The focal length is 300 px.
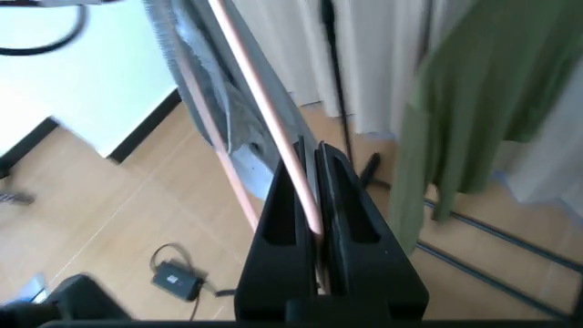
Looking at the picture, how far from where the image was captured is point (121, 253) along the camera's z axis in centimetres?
143.3

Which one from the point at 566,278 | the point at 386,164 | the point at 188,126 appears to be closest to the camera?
the point at 566,278

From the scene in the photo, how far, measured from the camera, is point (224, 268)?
1240 millimetres

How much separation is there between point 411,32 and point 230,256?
105.0cm

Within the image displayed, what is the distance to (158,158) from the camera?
5.300 feet

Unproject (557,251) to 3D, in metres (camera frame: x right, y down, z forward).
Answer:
(0.811, 0.270, 0.889)

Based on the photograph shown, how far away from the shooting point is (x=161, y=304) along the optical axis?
126.0 cm

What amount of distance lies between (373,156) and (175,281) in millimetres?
971

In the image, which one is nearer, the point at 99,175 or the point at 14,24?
the point at 14,24

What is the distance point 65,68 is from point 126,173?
0.593 meters

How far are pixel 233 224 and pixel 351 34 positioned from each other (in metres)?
0.893

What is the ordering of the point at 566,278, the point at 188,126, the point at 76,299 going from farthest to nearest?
the point at 188,126 → the point at 566,278 → the point at 76,299

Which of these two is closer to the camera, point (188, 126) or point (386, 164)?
point (386, 164)

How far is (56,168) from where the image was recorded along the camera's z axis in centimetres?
187.1

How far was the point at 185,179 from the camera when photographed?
58.84 inches

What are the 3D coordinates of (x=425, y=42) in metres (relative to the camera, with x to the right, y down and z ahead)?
(0.365, -0.323, 0.788)

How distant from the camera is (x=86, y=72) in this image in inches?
59.61

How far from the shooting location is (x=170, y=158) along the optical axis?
1581 millimetres

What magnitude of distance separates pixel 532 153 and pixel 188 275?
4.334 feet

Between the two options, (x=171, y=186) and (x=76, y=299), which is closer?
(x=76, y=299)

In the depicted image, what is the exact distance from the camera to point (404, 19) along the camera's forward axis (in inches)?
29.54

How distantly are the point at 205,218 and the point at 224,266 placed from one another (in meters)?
0.246

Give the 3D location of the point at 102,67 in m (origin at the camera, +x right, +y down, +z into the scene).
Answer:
(-0.998, -0.508, 1.562)
